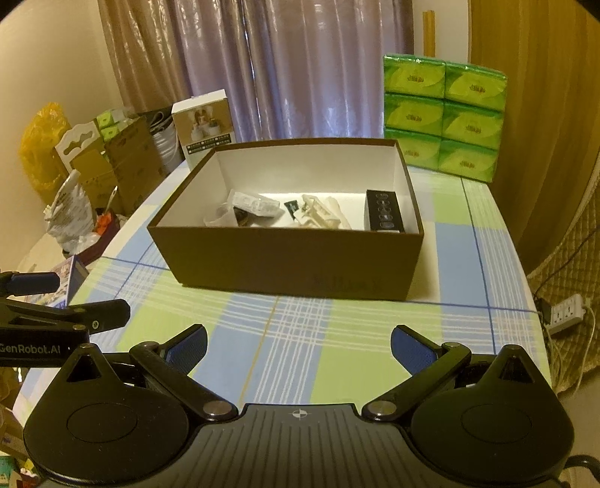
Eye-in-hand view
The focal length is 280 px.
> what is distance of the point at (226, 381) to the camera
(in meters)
Somewhere near 0.305 meters.
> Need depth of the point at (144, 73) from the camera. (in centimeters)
The point at (144, 73) sits about 132.9 centimeters away.
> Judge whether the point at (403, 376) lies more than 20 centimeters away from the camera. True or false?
true
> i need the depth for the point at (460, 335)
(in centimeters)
It's 30.5 centimeters away.
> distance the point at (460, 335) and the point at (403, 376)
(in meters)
Just about 0.096 meters.
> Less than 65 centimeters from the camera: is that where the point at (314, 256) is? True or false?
true
